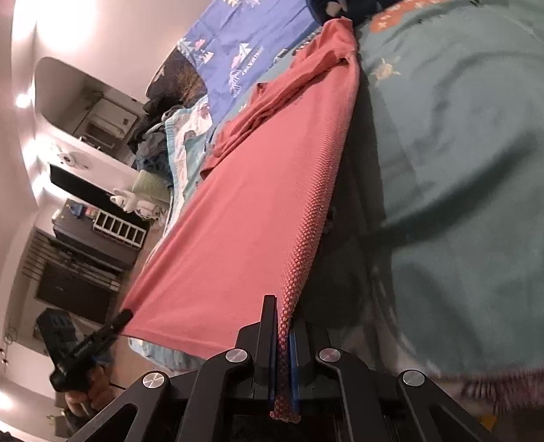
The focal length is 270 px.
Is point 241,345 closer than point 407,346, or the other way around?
point 241,345

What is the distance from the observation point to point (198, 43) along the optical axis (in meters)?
1.24

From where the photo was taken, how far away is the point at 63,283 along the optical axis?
3.76 meters

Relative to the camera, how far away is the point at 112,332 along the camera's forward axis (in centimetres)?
31.3

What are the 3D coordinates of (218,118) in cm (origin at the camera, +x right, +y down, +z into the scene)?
(-25.3, -48.7, 119.5)

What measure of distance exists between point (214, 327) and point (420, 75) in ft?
0.93

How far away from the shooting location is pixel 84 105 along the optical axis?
10.113ft

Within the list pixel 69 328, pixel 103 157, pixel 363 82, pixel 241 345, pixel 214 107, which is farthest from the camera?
pixel 103 157

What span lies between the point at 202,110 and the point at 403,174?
137.7 centimetres

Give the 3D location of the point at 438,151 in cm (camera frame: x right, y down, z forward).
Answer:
(11.4, -5.0, 15.6)

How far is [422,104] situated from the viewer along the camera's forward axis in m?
0.18

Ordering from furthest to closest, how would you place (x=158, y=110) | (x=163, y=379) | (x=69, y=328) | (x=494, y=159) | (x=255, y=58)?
(x=158, y=110) > (x=255, y=58) > (x=69, y=328) > (x=494, y=159) > (x=163, y=379)

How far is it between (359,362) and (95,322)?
217.41 inches

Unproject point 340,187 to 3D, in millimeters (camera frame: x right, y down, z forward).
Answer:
(58, -29, 223)

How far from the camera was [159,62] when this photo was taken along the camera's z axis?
1533 mm

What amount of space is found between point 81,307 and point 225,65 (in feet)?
16.09

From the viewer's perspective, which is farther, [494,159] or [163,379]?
[494,159]

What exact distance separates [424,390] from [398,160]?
0.17m

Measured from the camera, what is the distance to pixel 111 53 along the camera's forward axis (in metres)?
1.46

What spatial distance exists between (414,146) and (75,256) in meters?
5.32

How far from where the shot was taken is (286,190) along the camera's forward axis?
0.768 ft

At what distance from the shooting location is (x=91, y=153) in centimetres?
261.5

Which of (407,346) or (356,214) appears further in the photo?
(356,214)
